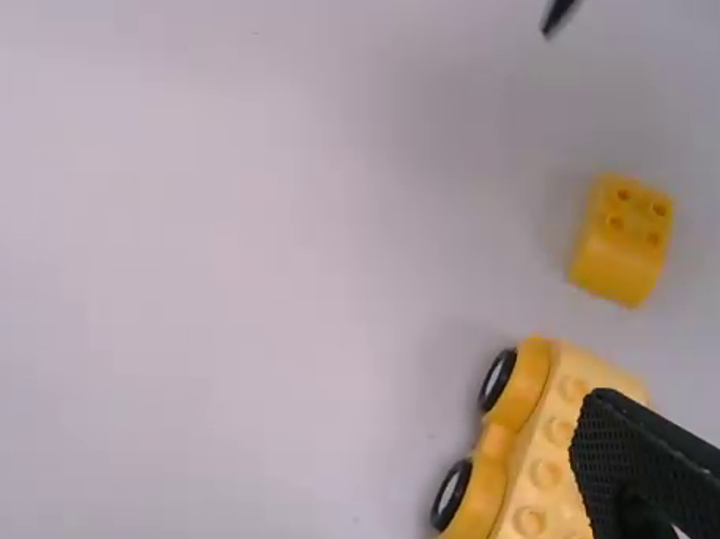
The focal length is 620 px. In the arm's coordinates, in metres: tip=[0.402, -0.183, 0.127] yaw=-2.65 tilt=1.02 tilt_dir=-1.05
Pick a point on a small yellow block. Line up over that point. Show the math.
Small yellow block: pixel (619, 254)
Going straight down, the gripper lands at: (299, 522)
Error right in the picture ~ 0.139 m
Error up in the picture ~ 0.099 m
Picture right, in the arm's axes = (cos(yaw), sin(yaw)) = (cos(-2.65), sin(-2.65)) = (-0.882, -0.472)
Picture up, in the arm's axes = (-sin(yaw), cos(yaw)) = (0.472, -0.882)
Move = error right * picture right + error up * picture up = 0.139 * (-0.882, -0.472) + 0.099 * (0.472, -0.882) = (-0.076, -0.153) m
Target = tip + move = (0.402, -0.183) + (-0.076, -0.153) = (0.326, -0.336) m
Length of the move = sqrt((-0.076)**2 + (-0.153)**2) = 0.171 m
Lined up to begin with (within 0.02 m)? 0.171 >= 0.02, so no
